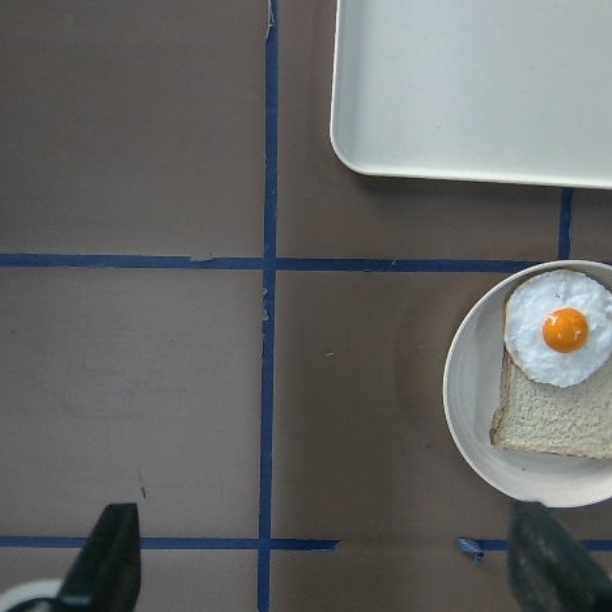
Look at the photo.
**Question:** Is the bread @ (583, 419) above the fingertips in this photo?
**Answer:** Yes.

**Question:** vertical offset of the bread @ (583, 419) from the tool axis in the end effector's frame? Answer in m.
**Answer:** The gripper should go 0.077 metres down.

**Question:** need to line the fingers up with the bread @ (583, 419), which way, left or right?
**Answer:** I'm going with right.

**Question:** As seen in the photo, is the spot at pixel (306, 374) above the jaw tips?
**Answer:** Yes.

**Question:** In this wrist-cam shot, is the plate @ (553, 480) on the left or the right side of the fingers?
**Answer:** My answer: right.

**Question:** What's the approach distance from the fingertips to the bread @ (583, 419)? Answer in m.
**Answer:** 0.329 metres or so.

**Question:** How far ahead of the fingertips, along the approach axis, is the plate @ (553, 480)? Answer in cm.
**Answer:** 33.5 centimetres.

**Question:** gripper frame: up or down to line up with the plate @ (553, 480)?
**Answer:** Go down.

